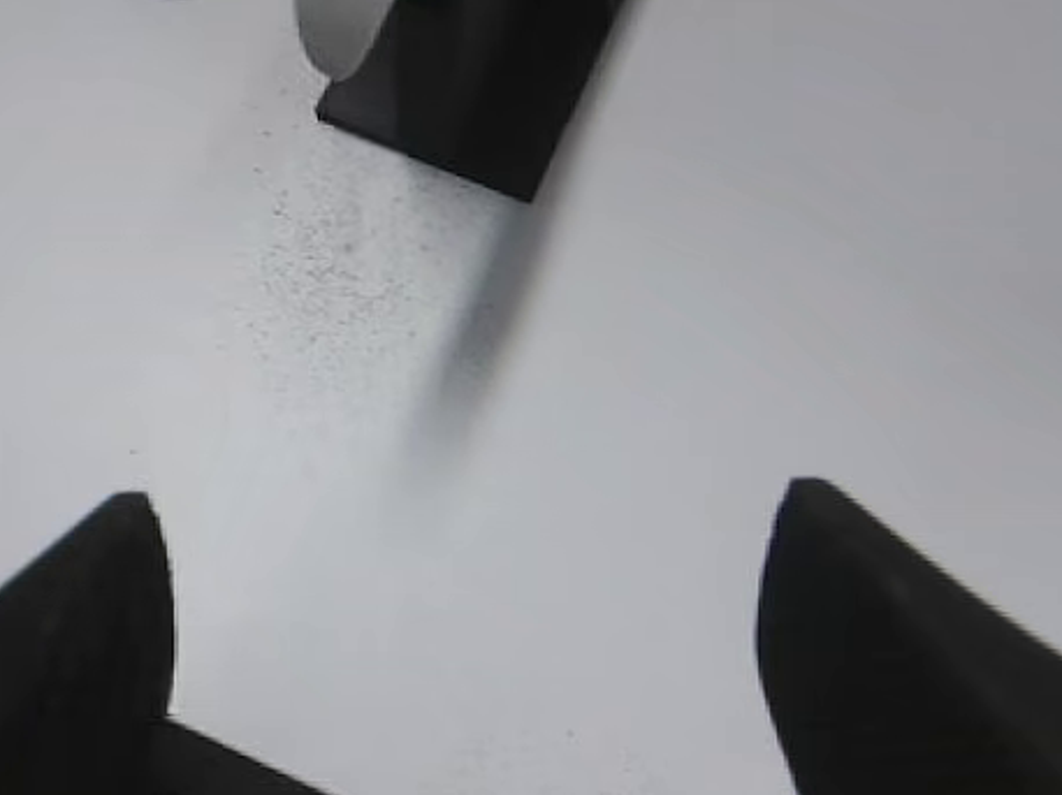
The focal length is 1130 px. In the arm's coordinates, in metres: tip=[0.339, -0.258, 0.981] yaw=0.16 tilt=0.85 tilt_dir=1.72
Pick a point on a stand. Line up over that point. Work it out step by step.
Stand: pixel (520, 24)
Spot straight below the gripper: (459, 744)
Error right in the picture ≈ 0.022 m
Error up in the picture ≈ 0.225 m
Picture right, in the arm's axes = (cos(yaw), sin(yaw)) = (cos(0.16), sin(0.16)) = (0.987, 0.159)
Picture up, in the arm's axes = (-sin(yaw), cos(yaw)) = (-0.159, 0.987)
Move = error right · picture right + error up · picture up = 0.022 · (0.987, 0.159) + 0.225 · (-0.159, 0.987) = (-0.014, 0.226) m
Goal = tip + move = (0.339, -0.258) + (-0.014, 0.226) = (0.325, -0.032) m
Distance to move = √((-0.014)² + 0.226²) = 0.226 m
Lined up to begin with (within 0.02 m)? 0.226 ≥ 0.02, so no
